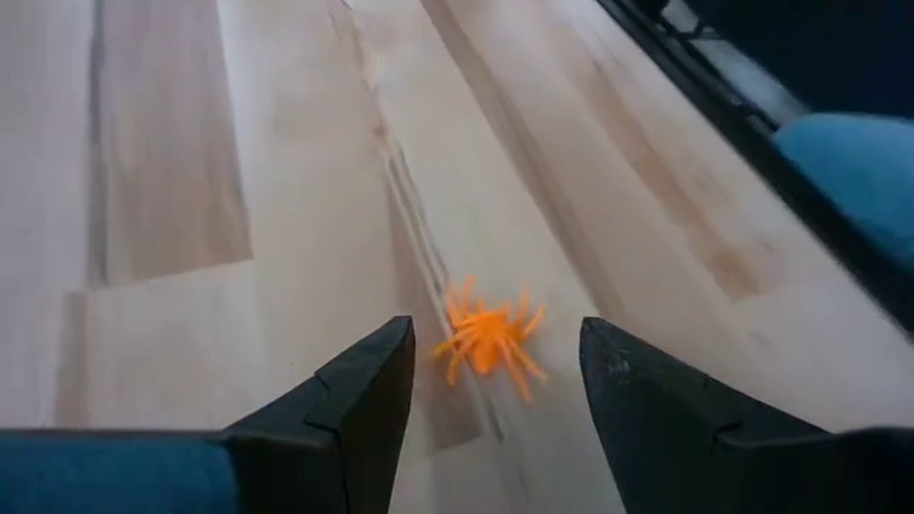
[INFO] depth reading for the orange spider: 12.4 cm
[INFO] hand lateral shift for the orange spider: 0.2 cm to the left
